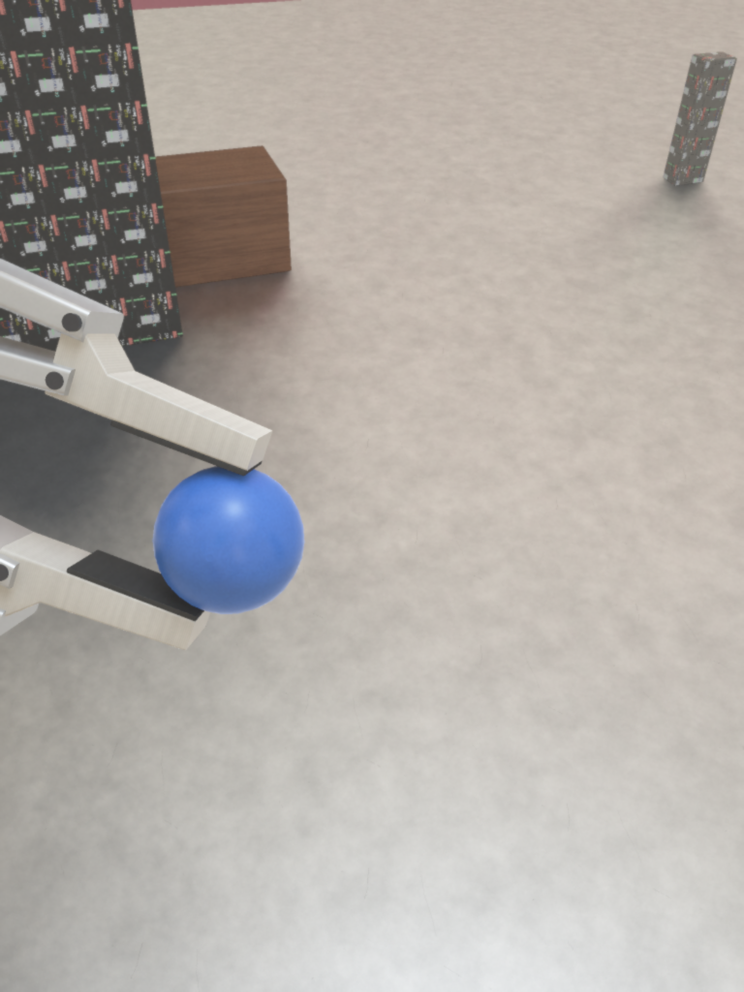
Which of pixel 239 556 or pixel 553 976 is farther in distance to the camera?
pixel 553 976

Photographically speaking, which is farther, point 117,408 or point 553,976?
point 553,976

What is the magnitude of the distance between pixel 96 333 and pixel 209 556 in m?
0.065

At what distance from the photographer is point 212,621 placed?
1.317 m

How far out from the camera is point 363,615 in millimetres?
1329

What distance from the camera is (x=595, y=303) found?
2.095 meters

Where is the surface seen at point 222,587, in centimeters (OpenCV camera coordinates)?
(-3.7, 2.3, 21.0)

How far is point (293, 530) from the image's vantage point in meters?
0.218

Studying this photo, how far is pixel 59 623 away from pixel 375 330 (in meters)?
1.019

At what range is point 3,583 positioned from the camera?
0.220m

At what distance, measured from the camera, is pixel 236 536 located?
207 millimetres

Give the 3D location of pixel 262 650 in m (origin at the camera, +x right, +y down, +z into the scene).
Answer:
(-0.166, 0.233, 1.275)

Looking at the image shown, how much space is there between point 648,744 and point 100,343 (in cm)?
111.6

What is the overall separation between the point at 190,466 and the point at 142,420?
141.8cm

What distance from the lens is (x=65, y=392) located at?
0.689ft

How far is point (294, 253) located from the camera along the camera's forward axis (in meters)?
2.284

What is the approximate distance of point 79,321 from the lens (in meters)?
0.205

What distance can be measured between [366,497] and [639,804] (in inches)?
27.37

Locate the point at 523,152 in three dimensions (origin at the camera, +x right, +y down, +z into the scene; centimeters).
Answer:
(51.7, -117.2, 288.3)

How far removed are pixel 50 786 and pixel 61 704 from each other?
12.7 centimetres
